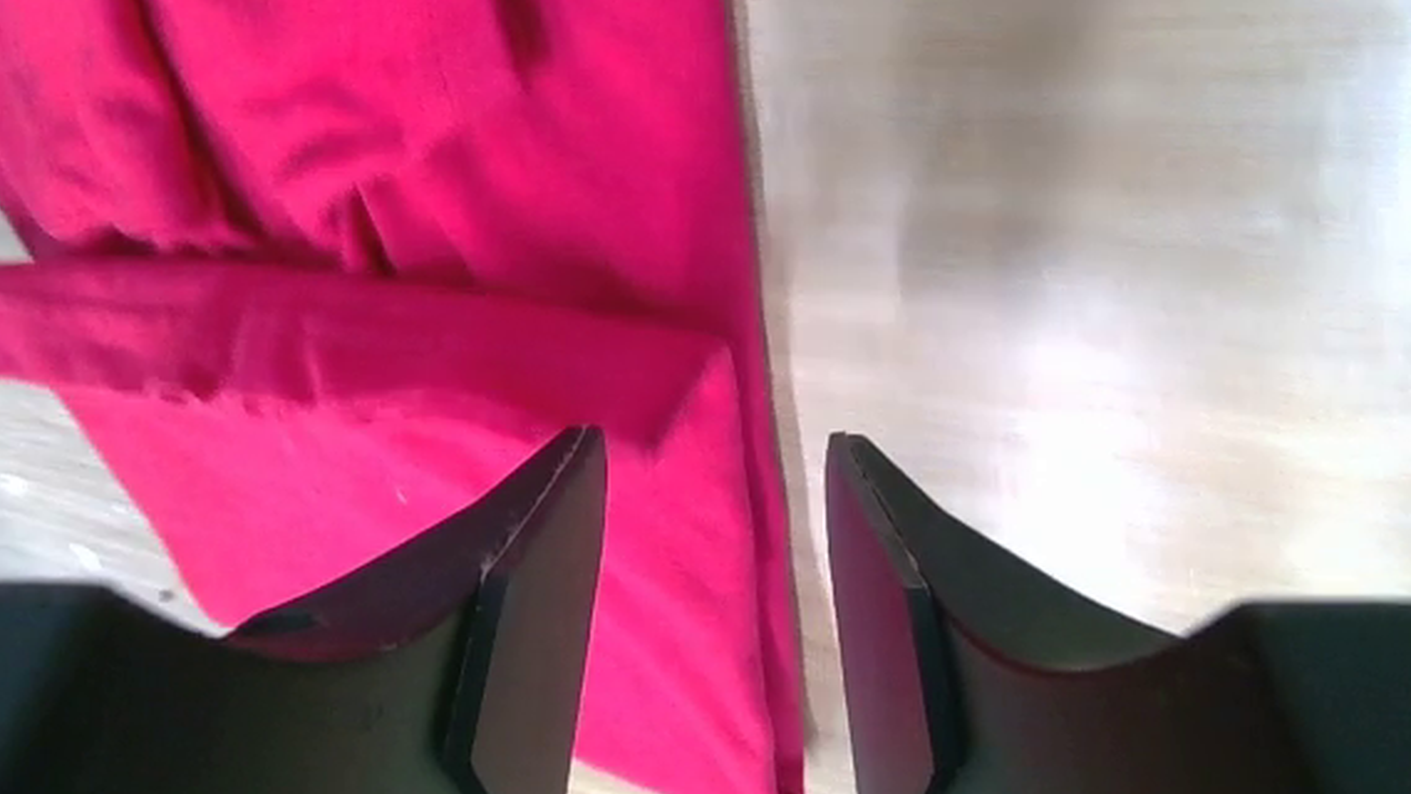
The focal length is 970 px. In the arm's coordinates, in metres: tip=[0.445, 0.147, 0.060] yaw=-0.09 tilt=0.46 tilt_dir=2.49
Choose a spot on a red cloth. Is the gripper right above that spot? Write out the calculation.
Red cloth: at (336, 80)
Going straight down, the gripper lands at: (797, 308)
Error right in the image ≈ -0.090 m
Error up in the image ≈ 0.033 m
Image right, in the arm's axes = (cos(yaw), sin(yaw)) = (cos(-0.09), sin(-0.09)) = (0.996, -0.090)
Image up, in the arm's axes = (-sin(yaw), cos(yaw)) = (0.090, 0.996)
Move = error right × image right + error up × image up = -0.090 × (0.996, -0.090) + 0.033 × (0.090, 0.996) = (-0.087, 0.041) m
New position = tip + move = (0.445, 0.147) + (-0.087, 0.041) = (0.358, 0.188) m
Distance to move = √((-0.087)² + 0.041²) = 0.096 m
Lined up (within 0.02 m)? 0.096 ≥ 0.02, so no
